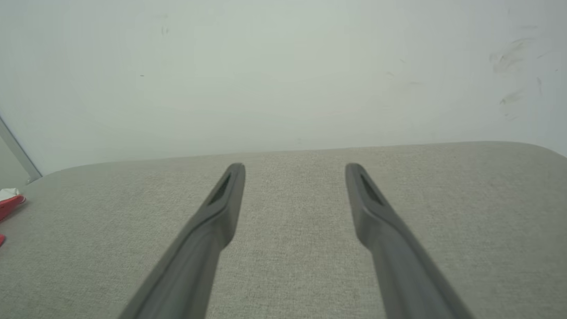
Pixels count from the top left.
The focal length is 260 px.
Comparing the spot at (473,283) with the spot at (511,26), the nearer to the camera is the spot at (473,283).
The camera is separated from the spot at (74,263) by 13 inches.
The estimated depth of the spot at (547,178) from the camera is 13 inches.
